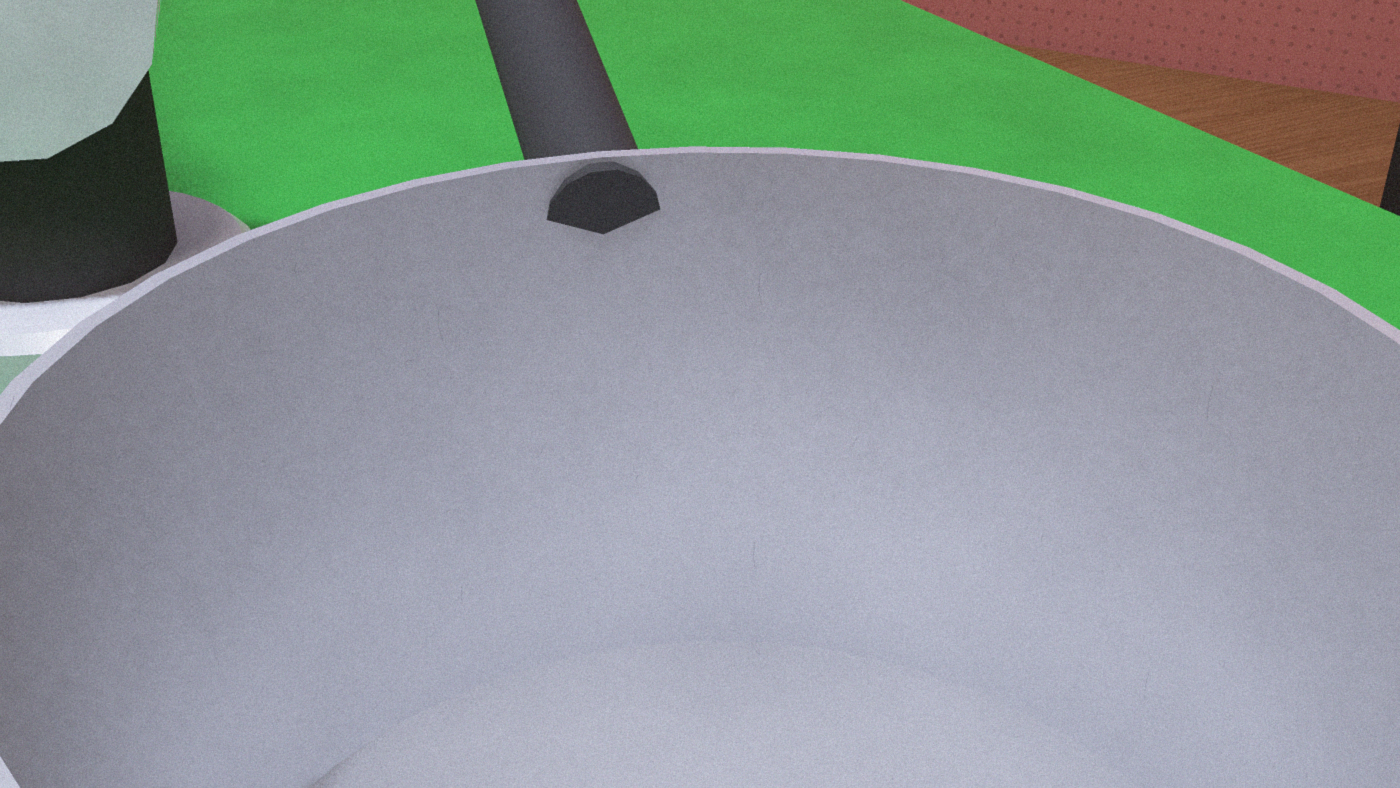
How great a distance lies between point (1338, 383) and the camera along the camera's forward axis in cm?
24.0

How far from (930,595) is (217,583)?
0.14 metres

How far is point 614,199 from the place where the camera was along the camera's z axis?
29.0 centimetres

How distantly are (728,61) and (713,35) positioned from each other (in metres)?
0.04

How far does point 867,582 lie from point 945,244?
0.08 m

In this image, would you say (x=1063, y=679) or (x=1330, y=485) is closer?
(x=1330, y=485)

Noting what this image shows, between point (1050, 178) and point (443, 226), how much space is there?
0.36m

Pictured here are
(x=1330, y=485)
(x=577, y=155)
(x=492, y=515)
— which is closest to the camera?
(x=1330, y=485)

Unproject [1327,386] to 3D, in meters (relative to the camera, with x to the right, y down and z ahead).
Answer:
(0.096, -0.001, 0.243)

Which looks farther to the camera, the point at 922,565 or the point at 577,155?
the point at 922,565

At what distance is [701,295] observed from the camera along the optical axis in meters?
0.30

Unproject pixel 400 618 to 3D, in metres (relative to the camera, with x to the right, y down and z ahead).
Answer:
(-0.059, 0.044, 0.309)

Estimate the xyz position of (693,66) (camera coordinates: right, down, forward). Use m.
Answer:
(-0.003, -0.144, 0.696)

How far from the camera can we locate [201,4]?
772mm

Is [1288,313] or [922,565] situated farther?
[922,565]

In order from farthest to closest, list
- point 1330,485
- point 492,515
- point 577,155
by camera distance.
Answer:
point 492,515
point 577,155
point 1330,485

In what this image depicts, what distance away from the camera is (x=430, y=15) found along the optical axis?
2.493 ft

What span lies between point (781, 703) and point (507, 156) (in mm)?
328

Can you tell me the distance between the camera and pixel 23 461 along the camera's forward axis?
8.30 inches

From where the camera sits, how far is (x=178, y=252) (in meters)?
0.44

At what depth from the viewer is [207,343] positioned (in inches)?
9.93

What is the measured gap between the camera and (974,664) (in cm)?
32.7

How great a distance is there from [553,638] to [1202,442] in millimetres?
140
